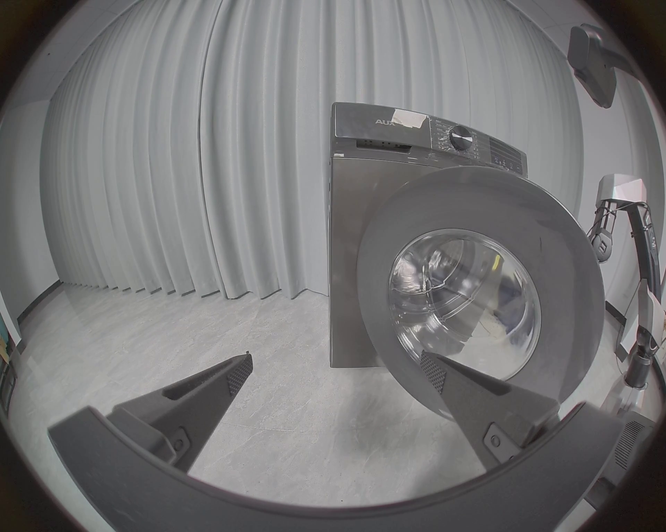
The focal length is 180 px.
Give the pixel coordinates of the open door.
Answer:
(478, 291)

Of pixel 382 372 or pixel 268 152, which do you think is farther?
pixel 268 152

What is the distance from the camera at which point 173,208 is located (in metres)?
0.800

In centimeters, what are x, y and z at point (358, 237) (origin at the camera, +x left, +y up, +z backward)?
(-6.1, 6.7, -42.2)

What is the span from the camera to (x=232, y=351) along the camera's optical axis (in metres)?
0.705

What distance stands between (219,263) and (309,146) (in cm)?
78.9

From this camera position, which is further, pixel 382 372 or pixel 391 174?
pixel 382 372

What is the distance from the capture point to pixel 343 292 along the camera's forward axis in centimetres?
48.9

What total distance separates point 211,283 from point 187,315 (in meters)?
0.255

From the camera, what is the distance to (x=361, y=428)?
44.9 cm

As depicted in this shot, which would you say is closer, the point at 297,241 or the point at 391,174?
the point at 391,174

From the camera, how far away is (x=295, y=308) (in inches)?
39.87

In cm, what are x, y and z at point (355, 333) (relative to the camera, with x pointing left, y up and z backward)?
(-7.3, -21.8, -55.8)

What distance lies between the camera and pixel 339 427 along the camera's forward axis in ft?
1.491

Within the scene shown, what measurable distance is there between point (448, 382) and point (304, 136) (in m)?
0.965

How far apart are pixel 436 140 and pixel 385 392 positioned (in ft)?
2.579

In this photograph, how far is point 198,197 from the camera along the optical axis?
776mm

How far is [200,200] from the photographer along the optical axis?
771 millimetres
